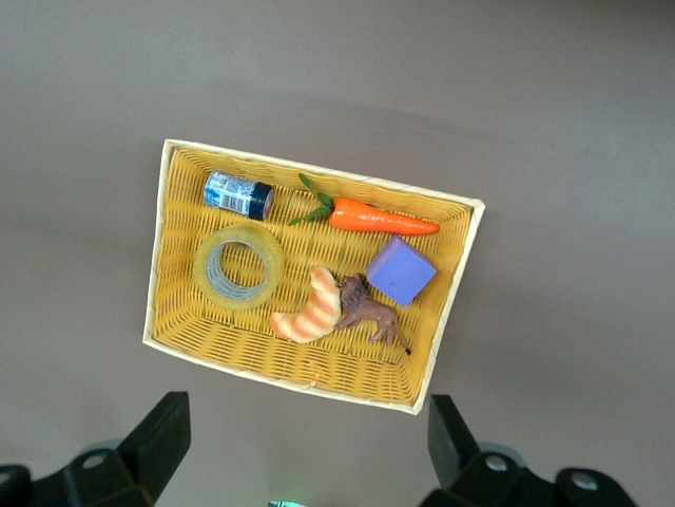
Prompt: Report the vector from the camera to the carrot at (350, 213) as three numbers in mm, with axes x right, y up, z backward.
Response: [13, 53, -523]

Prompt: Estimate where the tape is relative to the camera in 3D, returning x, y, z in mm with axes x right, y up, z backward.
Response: [-156, -51, -547]

